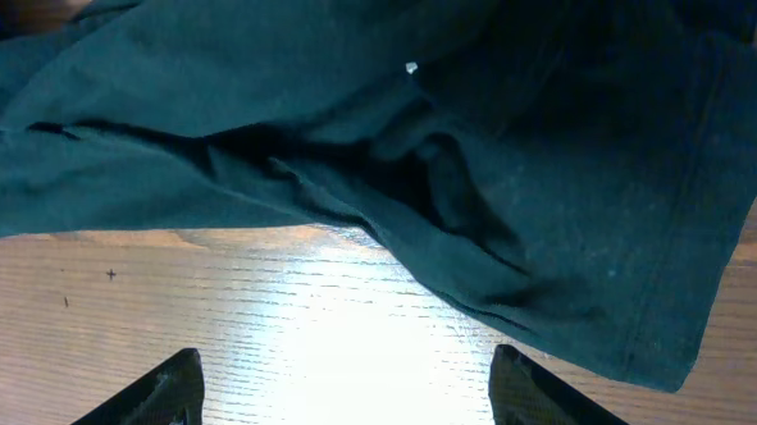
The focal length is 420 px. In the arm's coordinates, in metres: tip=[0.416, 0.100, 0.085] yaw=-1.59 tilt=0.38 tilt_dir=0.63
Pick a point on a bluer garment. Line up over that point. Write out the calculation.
Bluer garment: at (521, 132)
Spot straight below the gripper: (394, 280)
Error right in the picture ≈ 0.050 m
Error up in the picture ≈ 0.063 m
Picture right, in the arm's axes = (cos(yaw), sin(yaw)) = (cos(-1.59), sin(-1.59)) = (-0.019, -1.000)
Picture up, in the arm's axes = (-sin(yaw), cos(yaw)) = (1.000, -0.019)
Move = error right × picture right + error up × picture up = 0.050 × (-0.019, -1.000) + 0.063 × (1.000, -0.019) = (0.062, -0.051) m
Target = tip + move = (0.416, 0.100) + (0.062, -0.051) = (0.478, 0.049) m
Distance to move = √(0.062² + (-0.051)²) = 0.080 m
Lined up to begin with (within 0.02 m)? 0.080 ≥ 0.02, so no
